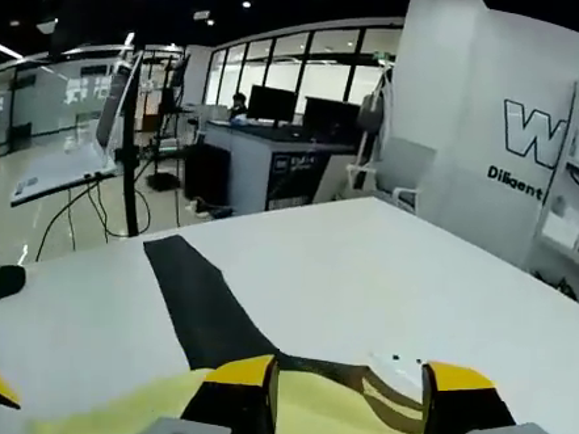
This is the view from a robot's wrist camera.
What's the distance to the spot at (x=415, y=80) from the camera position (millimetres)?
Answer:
2032
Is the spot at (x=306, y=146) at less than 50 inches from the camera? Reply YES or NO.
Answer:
NO
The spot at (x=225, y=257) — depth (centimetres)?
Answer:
49.1
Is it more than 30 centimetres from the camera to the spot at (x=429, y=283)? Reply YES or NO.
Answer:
YES
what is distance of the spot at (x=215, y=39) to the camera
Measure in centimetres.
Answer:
542.0
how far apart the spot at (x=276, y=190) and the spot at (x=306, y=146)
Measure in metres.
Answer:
0.431
